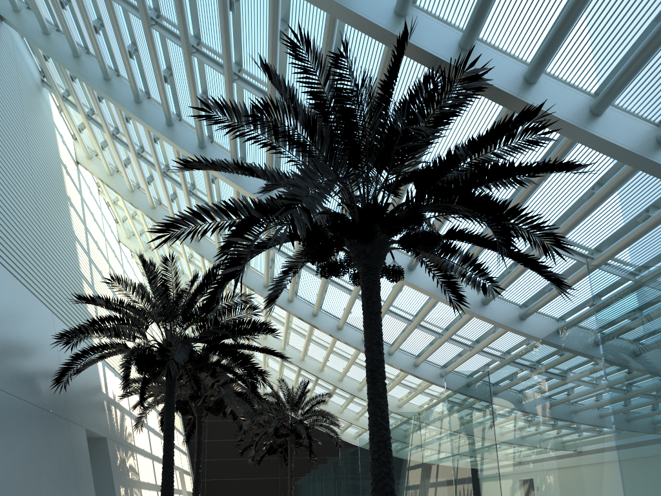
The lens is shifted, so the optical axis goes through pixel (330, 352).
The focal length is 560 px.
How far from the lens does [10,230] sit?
11.1 m

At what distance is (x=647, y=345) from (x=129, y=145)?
15.9m

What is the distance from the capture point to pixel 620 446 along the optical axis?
3.19 metres

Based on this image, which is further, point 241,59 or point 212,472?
point 212,472

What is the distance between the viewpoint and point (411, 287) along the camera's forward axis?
13.3 metres

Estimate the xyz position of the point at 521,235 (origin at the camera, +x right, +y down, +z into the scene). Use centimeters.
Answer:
(247, -152, 727)

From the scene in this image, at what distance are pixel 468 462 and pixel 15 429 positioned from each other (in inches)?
293

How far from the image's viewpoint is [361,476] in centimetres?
1142

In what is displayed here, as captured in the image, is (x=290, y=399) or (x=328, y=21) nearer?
(x=328, y=21)

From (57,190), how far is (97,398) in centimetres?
598

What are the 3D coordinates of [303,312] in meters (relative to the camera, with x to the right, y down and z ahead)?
(-0.91, -1.37, 19.04)

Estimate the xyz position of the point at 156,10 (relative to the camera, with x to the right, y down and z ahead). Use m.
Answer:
(-3.31, -6.51, 10.72)

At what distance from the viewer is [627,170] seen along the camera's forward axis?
26.2ft

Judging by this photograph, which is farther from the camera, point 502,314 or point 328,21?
point 502,314

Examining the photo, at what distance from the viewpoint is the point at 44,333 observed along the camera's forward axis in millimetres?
11853

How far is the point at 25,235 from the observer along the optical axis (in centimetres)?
1208

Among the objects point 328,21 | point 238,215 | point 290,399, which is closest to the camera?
point 238,215

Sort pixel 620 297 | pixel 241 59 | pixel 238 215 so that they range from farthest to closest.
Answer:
1. pixel 241 59
2. pixel 238 215
3. pixel 620 297

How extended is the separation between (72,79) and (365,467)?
1300cm

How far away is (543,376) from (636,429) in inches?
72.3

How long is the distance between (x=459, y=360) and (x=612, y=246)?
7.81 metres

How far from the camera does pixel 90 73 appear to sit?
13559mm

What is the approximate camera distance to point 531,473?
5.26m
